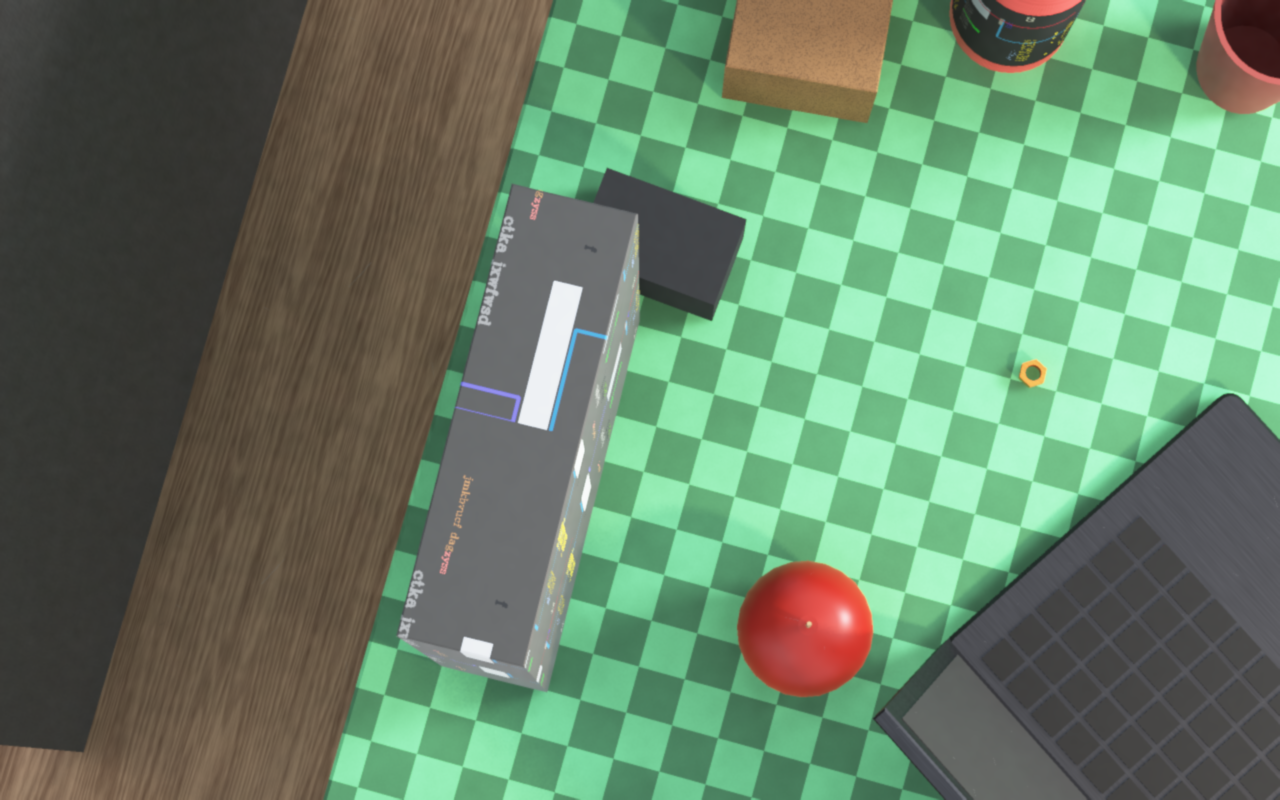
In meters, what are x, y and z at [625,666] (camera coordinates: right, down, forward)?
(-0.007, 0.138, 1.591)

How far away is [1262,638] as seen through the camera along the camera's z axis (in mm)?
1580

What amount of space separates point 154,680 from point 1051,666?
1.12m

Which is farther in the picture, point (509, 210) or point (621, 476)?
point (621, 476)

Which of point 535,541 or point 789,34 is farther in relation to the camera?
point 789,34

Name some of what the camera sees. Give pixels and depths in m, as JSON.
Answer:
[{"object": "nut", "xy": [1036, 365], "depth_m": 1.604}, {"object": "block", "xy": [677, 243], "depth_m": 1.565}]

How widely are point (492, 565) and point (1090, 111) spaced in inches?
19.58

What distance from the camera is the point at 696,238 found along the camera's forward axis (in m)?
1.57

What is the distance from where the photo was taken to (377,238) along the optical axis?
2564 mm

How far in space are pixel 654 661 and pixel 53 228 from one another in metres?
0.56

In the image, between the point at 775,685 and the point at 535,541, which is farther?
the point at 775,685

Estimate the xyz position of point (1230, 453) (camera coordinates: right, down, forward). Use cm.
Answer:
(30.6, 2.8, 159.2)

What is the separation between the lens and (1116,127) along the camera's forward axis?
1.63 meters

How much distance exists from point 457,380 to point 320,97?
3.328 feet

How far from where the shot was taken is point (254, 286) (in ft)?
8.40

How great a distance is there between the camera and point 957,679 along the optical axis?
5.035 ft

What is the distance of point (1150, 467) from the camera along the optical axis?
1592mm

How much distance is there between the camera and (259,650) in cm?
252.0
